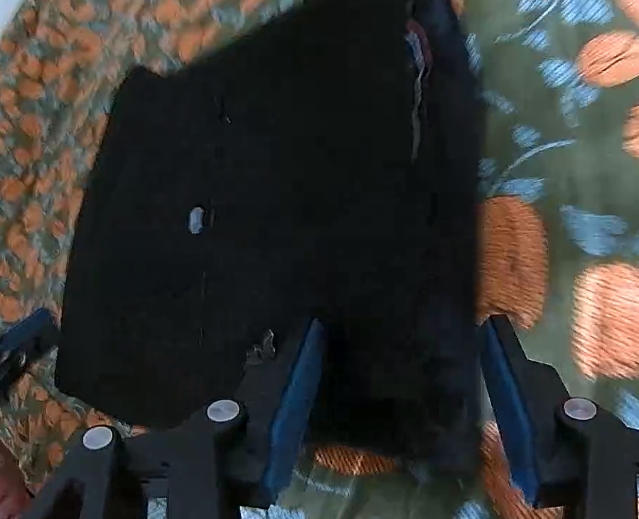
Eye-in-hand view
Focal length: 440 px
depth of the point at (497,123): 7 inches
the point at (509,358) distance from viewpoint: 4 inches
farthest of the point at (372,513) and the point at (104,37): The point at (104,37)
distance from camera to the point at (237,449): 3 inches
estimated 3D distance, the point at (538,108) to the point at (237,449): 7 inches
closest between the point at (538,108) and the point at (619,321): The point at (619,321)
